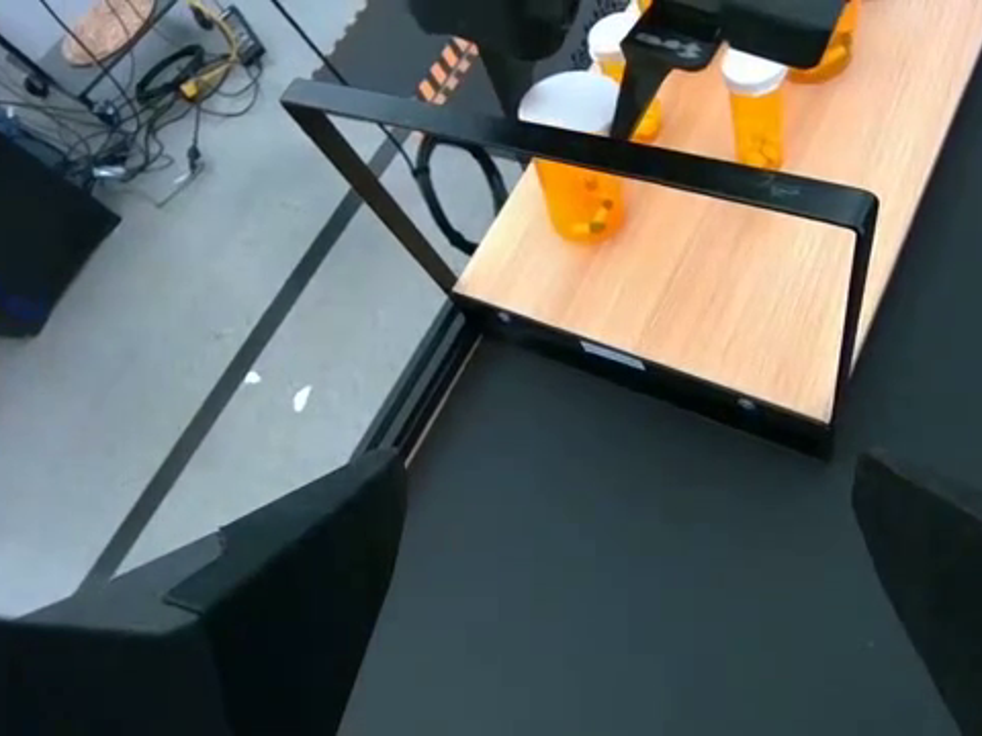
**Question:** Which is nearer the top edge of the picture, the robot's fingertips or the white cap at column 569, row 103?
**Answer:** The white cap at column 569, row 103 is closer to the top edge than the robot's fingertips.

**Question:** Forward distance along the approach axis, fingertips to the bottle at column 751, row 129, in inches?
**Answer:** Close to 8.6 in.

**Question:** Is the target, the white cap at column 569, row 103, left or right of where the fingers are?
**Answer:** Should be left.

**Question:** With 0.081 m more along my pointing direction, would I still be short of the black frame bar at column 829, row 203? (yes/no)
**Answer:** no

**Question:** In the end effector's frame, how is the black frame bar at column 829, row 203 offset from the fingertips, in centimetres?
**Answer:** Move 4.9 cm right, 4.1 cm up and 5.9 cm forward.

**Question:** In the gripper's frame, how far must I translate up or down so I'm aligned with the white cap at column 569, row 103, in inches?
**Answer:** For the arm to point straight at the white cap at column 569, row 103, its up/down shift in the gripper frame is 2.7 in up.

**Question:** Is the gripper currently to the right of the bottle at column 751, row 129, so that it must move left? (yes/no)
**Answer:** no

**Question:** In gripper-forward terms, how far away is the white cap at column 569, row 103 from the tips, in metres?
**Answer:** 0.202 m ahead.

